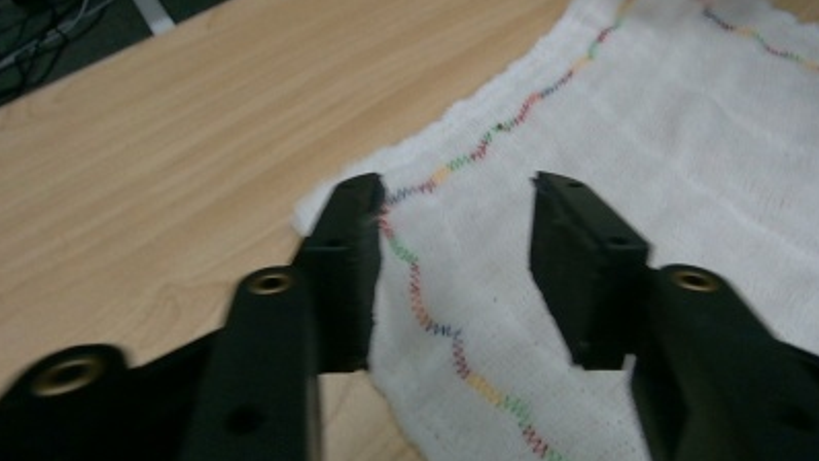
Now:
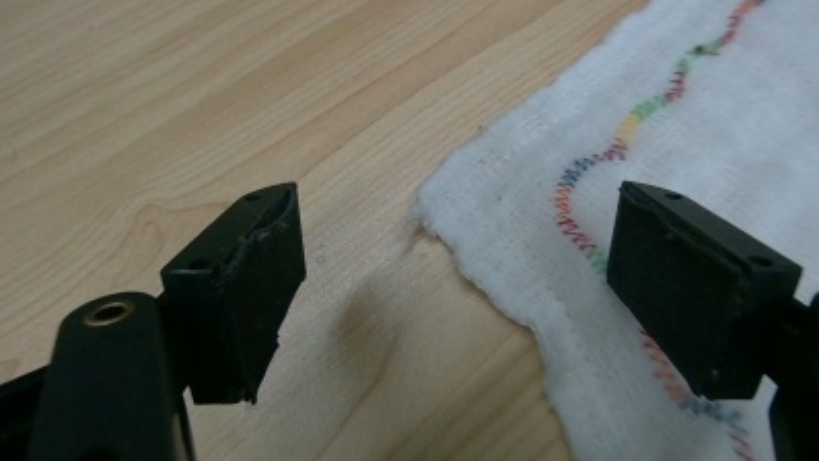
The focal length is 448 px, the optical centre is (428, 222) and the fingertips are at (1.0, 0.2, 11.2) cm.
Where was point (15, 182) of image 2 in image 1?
[66, 266]
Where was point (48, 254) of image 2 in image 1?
[91, 322]
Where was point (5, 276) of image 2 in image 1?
[57, 341]
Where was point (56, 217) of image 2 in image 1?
[97, 293]
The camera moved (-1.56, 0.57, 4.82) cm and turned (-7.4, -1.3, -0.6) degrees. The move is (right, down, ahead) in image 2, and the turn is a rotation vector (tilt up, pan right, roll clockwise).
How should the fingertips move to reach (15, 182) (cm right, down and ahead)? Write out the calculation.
Same point in image 1: (66, 266)
Lens distortion: small
With the camera's turn undone = (66, 266) rotated by (7.4, 1.3, 0.6) degrees = (84, 204)
Disparity in x = 84 - 15 = 69 px
Pixels from centre = 84 - 428 = -344 px
Depth = (focal length · move right - pixels from centre · move ahead) / disparity = (448 · (-1.56) - (-344) · 4.82) / 69 = (-698.88 - (-1658.08)) / 69 = 959.2 / 69 = 13.9 cm
Right of the camera = (x - centre x) · depth / focal length = (15 - 428) · 13.9 / 448 = -12.8 cm
Down from the camera = (y - centre y) · depth / focal length = (182 - 222) · 13.9 / 448 = -1.2 cm
Offset = (right, down, depth) - fingertips = (-12.8, -1.2, 13.9) - (1.0, 0.2, 11.2) = (-13.8, -1.4, 2.7) cm
Between the fingers? no
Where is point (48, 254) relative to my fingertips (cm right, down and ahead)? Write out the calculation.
Same point in image 1: (91, 322)
Lens distortion: small
With the camera's turn undone = (91, 322) rotated by (7.4, 1.3, 0.6) degrees = (112, 258)
Disparity in x = 112 - 48 = 64 px
Pixels from centre = 112 - 428 = -316 px
Depth = (focal length · move right - pixels from centre · move ahead) / disparity = (448 · (-1.56) - (-316) · 4.82) / 64 = (-698.88 - (-1523.12)) / 64 = 824.24 / 64 = 12.9 cm
Right of the camera = (x - centre x) · depth / focal length = (48 - 428) · 12.9 / 448 = -10.9 cm
Down from the camera = (y - centre y) · depth / focal length = (254 - 222) · 12.9 / 448 = 0.9 cm
Offset = (right, down, depth) - fingertips = (-10.9, 0.9, 12.9) - (1.0, 0.2, 11.2) = (-11.9, 0.7, 1.7) cm
Between the fingers? no
